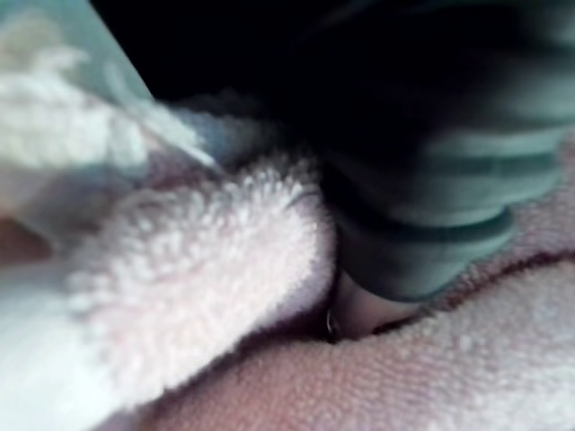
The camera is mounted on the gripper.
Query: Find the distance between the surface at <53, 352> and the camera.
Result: About 64 millimetres from the camera.
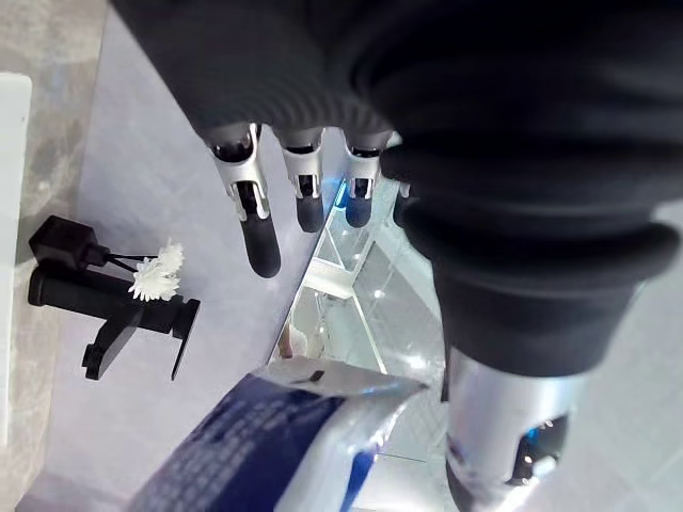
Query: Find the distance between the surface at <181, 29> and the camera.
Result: About 62 millimetres from the camera.
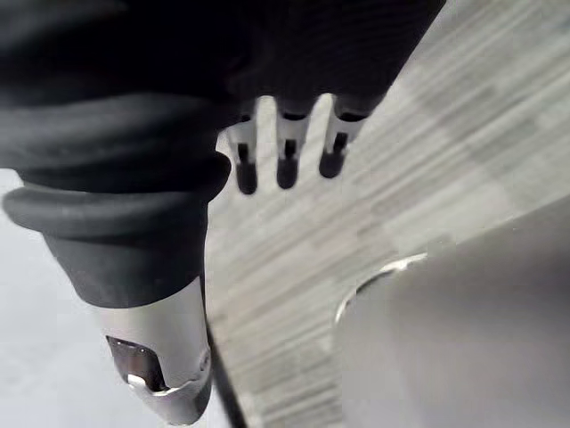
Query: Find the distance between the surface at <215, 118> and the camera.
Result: About 52 millimetres from the camera.
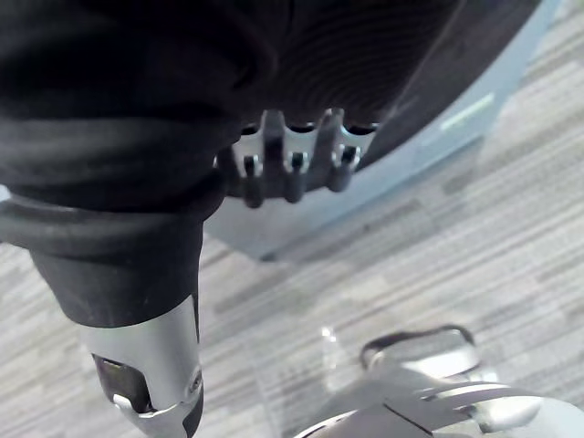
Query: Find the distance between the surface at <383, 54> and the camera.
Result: About 80 millimetres from the camera.
